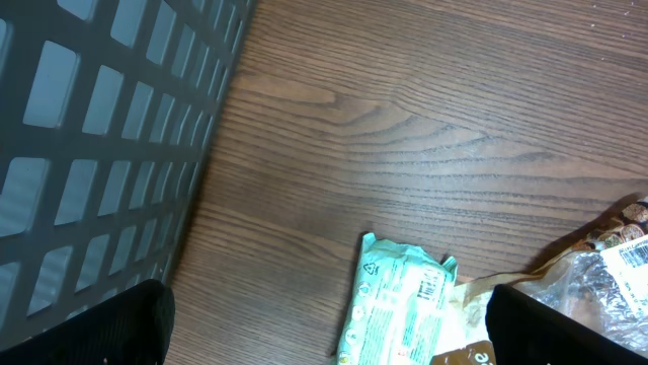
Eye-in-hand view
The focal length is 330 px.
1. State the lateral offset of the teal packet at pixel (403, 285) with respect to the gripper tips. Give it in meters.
0.062 meters to the right
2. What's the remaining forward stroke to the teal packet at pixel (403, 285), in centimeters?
12.5 centimeters
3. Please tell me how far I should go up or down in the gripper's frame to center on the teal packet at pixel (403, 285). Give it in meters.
0.113 meters down
